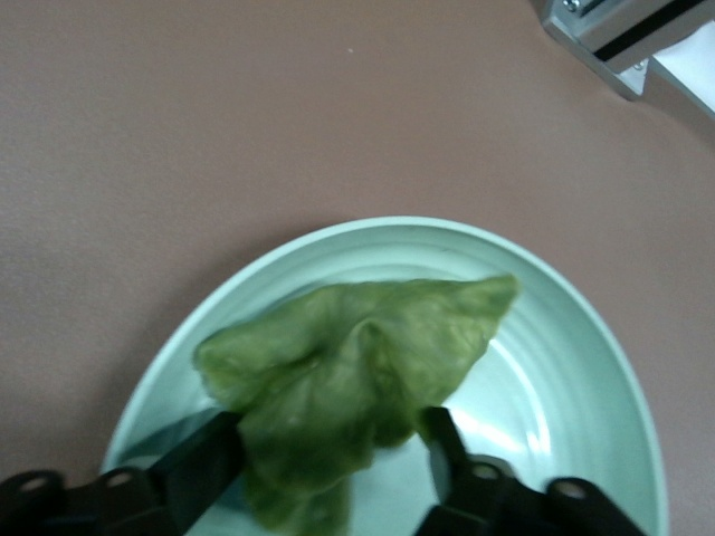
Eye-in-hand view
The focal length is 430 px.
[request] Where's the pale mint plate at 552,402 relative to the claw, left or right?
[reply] right
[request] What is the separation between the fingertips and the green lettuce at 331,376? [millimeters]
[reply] 43 millimeters
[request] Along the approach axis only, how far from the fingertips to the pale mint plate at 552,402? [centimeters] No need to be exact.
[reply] 3 centimeters
